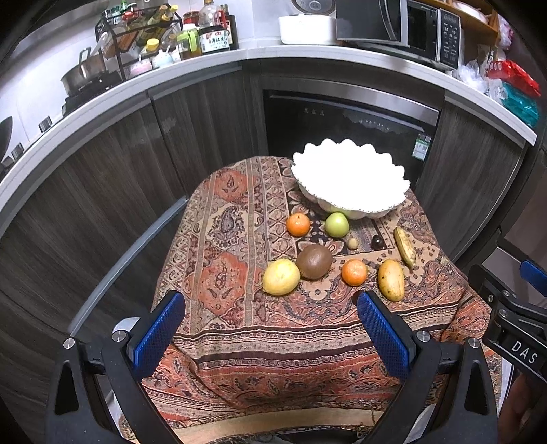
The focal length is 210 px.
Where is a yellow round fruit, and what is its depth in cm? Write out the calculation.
Location: (282, 275)
Edge pixels: (270, 294), (291, 261)
Size in pixels = sqrt((291 - 270)^2 + (294 - 261)^2) = 39 px
Physical size ≈ 6.1 cm
Depth = focal length * physical size / size in pixels = 210 * 6.1 / 39 = 32.8 cm
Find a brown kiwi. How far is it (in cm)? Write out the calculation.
Location: (314, 261)
Edge pixels: (300, 273), (328, 249)
Size in pixels = sqrt((328 - 300)^2 + (273 - 249)^2) = 37 px
Physical size ≈ 6.1 cm
Depth = focal length * physical size / size in pixels = 210 * 6.1 / 37 = 34.6 cm
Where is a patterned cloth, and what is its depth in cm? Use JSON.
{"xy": [251, 361], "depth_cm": 26.9}
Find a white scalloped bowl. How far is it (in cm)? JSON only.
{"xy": [356, 181], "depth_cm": 50.7}
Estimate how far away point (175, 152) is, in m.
0.517
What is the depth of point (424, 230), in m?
0.393
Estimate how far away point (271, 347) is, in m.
0.282
